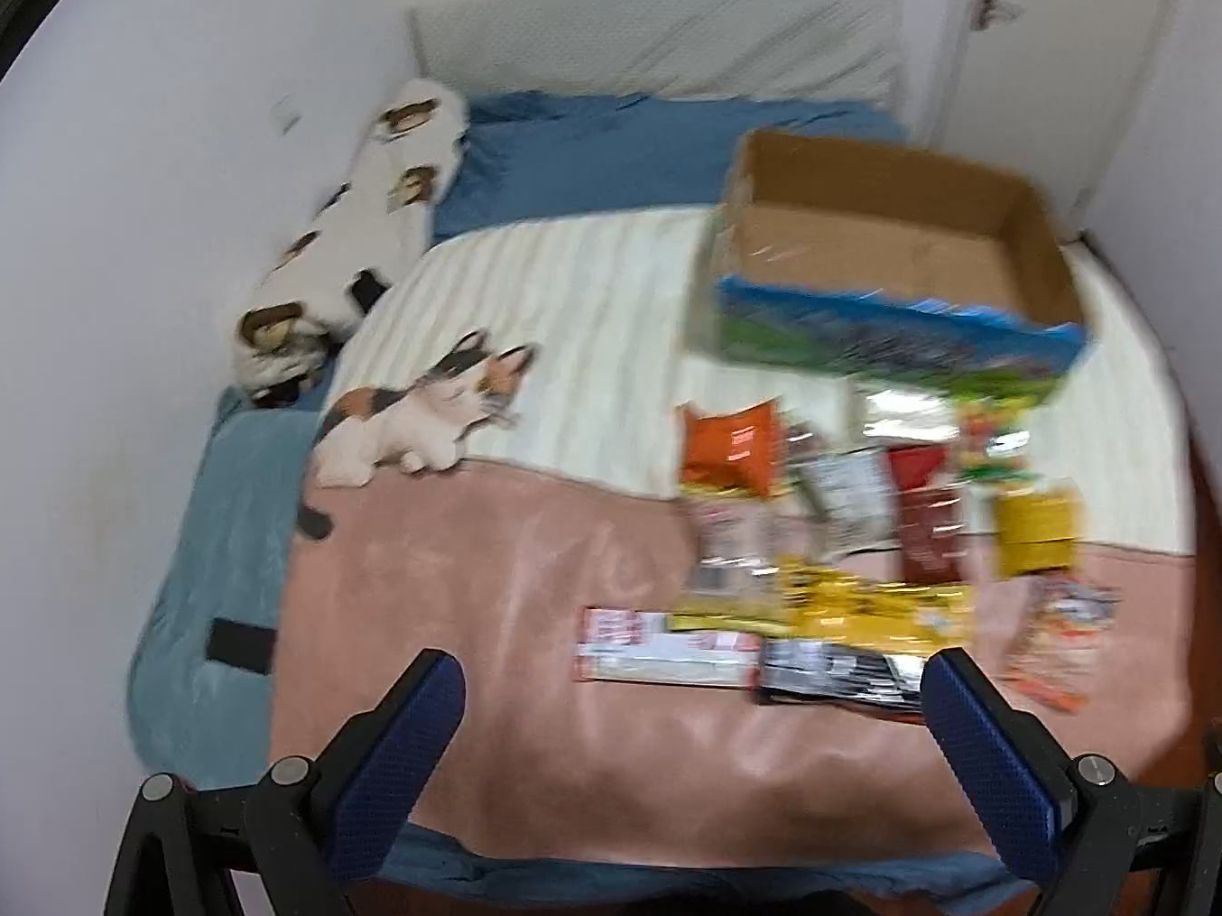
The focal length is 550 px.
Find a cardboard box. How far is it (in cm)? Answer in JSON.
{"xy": [856, 257], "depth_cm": 53.9}
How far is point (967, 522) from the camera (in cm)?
42.0
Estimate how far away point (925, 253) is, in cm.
53.7
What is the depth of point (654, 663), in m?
0.385
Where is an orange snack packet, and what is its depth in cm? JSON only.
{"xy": [725, 448], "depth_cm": 42.9}
